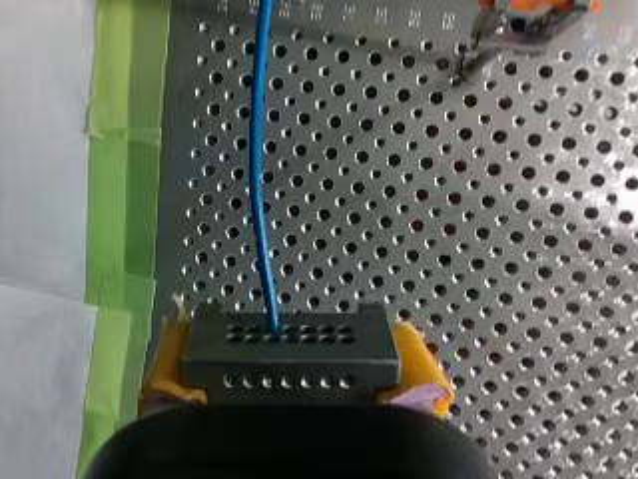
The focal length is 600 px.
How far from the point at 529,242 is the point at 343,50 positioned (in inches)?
6.52

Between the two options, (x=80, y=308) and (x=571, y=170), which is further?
(x=80, y=308)

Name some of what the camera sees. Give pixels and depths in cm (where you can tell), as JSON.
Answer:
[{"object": "table", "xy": [503, 248], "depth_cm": 38.6}, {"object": "blue cable", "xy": [258, 180]}, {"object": "black connector", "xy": [290, 346]}]

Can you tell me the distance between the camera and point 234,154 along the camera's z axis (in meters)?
0.395

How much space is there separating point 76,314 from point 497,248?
0.294 meters

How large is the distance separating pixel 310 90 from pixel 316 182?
58 mm

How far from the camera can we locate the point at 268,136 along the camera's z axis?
0.391 metres

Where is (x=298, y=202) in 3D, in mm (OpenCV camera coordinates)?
(-14, -24, 395)

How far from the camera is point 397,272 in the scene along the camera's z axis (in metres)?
0.396

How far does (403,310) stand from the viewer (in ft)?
1.313

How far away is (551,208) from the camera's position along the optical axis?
0.381 metres

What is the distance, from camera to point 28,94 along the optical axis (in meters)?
0.405

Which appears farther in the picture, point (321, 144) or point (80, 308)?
point (80, 308)

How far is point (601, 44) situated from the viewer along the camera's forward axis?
1.192ft

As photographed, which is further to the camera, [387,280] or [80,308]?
[80,308]

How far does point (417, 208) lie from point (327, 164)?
0.209 feet

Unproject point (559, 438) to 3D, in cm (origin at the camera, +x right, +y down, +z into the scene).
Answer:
(15.6, 13.0, 40.0)

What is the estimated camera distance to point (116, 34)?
1.283 ft
